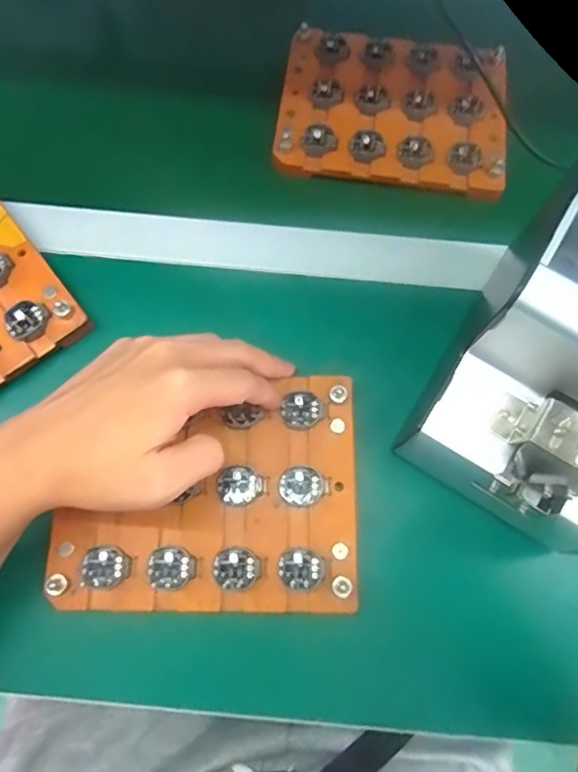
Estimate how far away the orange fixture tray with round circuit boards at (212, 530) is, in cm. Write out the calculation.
Endpoints: (51, 525), (358, 527)
True size ≈ 19.4 cm
Size in the image = sqrt((358 - 51)^2 + (527 - 525)^2) = 307 px
Focal length ≈ 520 px
Depth = focal length * true size / size in the image = 520 * 19.4 / 307 = 32.9 cm
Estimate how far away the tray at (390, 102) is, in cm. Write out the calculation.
Endpoints: (279, 100), (506, 130)
True size ≈ 19.2 cm
Size in the image = sqrt((506 - 279)^2 + (130 - 100)^2) = 229 px
Depth = focal length * true size / size in the image = 520 * 19.2 / 229 = 43.6 cm
